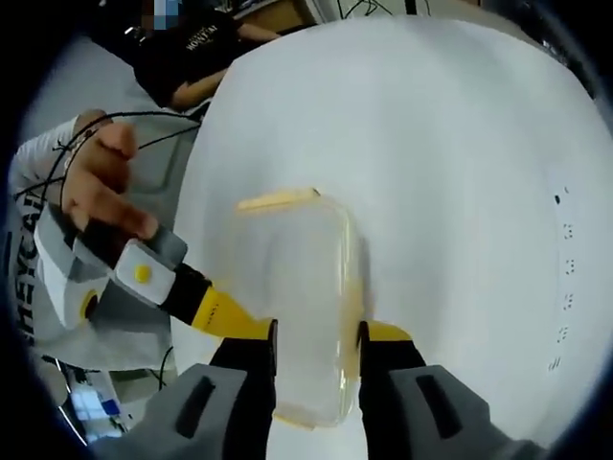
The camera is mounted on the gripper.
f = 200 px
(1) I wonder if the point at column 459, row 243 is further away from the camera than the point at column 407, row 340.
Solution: yes
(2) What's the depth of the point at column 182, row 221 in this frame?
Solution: 0.30 m
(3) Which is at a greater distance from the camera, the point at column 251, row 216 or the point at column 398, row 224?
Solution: the point at column 251, row 216
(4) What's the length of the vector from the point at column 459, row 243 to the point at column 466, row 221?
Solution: 0.02 m
